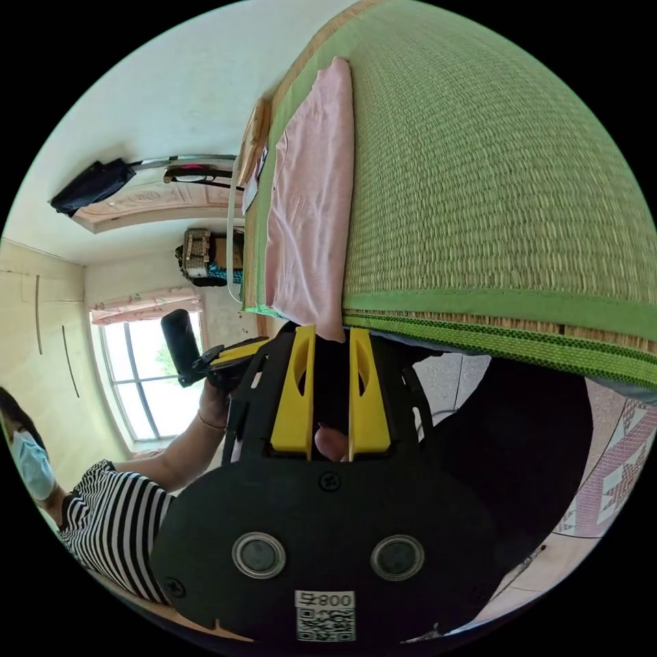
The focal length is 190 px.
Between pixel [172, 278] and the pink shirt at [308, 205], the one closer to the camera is the pink shirt at [308, 205].
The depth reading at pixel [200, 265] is 2.20 m.
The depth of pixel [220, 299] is 3.05 m.
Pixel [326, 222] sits 0.21 m from the camera.
